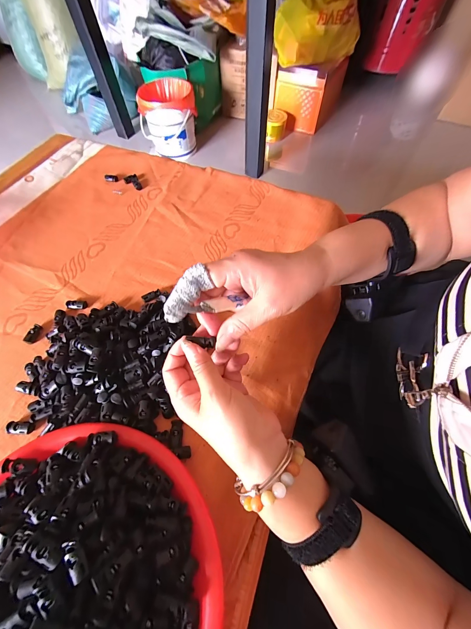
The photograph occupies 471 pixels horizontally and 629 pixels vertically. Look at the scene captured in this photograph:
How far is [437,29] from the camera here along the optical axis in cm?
161.5

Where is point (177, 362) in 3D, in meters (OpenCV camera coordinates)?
(-0.057, 0.047, 0.239)

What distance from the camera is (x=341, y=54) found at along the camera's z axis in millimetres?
1364

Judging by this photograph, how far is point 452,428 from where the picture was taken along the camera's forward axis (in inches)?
6.77

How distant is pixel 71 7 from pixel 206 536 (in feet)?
6.082

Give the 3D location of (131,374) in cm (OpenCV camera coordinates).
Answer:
(-11.6, 6.8, 27.4)

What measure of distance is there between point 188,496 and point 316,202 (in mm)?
463

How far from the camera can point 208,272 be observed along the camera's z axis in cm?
20.5

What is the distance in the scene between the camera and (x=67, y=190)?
504mm

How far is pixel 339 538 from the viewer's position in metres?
0.181

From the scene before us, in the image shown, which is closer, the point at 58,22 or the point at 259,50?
the point at 259,50

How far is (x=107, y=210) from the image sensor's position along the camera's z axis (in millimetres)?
466

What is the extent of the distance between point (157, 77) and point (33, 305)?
1512 millimetres

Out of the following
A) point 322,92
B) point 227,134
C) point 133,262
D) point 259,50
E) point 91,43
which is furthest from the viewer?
point 227,134

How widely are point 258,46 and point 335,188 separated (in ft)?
3.391

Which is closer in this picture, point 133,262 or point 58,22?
point 133,262

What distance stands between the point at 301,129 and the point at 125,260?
5.205ft

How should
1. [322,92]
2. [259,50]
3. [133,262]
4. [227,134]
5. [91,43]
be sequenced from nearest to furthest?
[133,262] < [259,50] < [91,43] < [322,92] < [227,134]

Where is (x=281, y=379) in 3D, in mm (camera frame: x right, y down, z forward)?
(55, 79, 302)

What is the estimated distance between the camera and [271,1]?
37.61 inches

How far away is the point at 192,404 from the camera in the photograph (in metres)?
0.212

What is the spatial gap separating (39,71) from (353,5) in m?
2.067

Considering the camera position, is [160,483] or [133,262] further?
[133,262]
